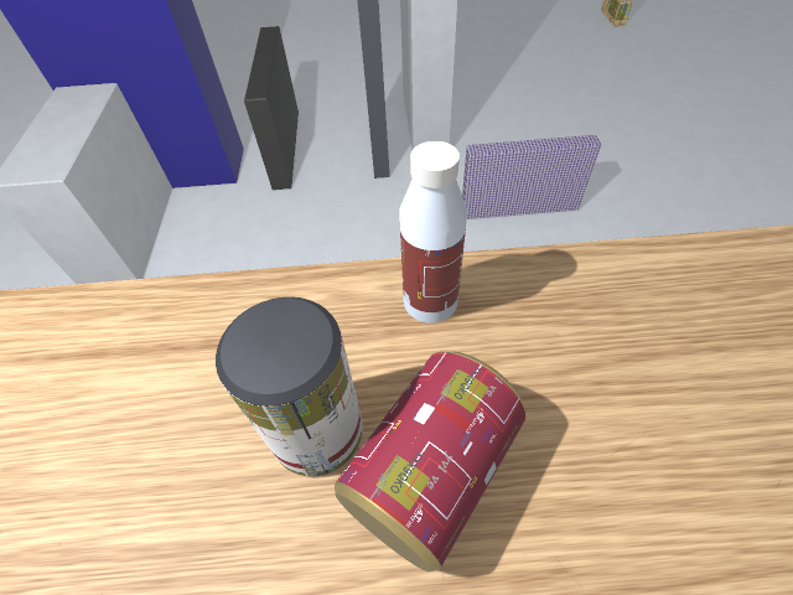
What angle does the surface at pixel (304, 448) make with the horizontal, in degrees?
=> 90°
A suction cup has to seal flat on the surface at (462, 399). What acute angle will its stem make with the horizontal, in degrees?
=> 85°
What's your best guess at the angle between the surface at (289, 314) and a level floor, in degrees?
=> 0°
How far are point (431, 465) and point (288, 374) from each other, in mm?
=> 91 mm
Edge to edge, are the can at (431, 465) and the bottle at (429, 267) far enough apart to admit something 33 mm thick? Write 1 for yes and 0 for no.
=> 1
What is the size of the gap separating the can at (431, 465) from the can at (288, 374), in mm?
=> 13 mm
